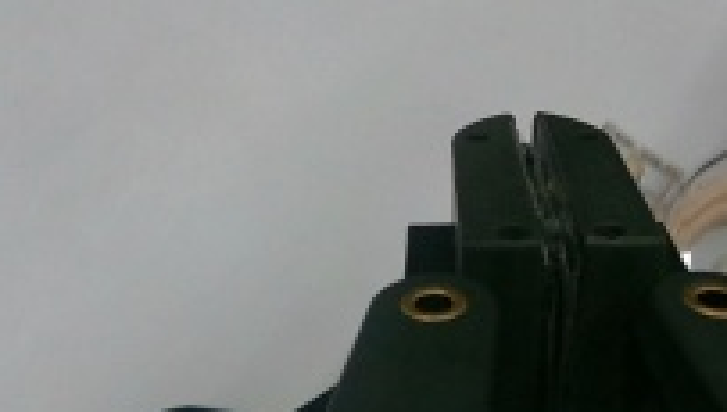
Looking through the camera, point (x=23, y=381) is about 22 centimeters away.
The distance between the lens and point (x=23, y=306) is 24 centimeters.
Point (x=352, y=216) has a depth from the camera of 26 centimeters.
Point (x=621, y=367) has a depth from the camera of 8 centimeters.
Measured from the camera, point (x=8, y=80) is 29 centimeters away.
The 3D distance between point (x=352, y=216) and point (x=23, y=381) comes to 11 centimeters.
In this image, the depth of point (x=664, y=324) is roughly 7 centimeters.
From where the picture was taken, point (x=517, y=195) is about 9 centimeters away.
